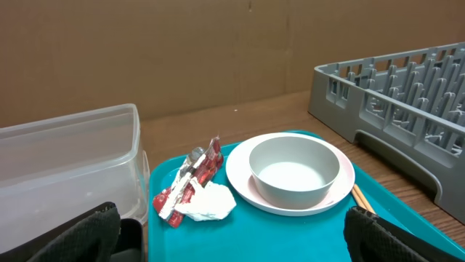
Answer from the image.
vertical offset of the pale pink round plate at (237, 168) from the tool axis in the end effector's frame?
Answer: down by 14.1 cm
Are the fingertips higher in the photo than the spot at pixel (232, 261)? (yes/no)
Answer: yes
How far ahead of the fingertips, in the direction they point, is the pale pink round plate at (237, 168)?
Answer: about 23.5 cm
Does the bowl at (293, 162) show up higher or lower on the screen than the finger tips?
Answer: higher
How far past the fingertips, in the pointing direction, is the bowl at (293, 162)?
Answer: about 24.6 cm
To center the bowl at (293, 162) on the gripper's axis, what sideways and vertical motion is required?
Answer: right by 9.6 cm, down by 13.8 cm
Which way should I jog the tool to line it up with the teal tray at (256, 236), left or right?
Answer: right
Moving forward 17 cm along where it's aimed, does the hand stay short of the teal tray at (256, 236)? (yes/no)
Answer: no
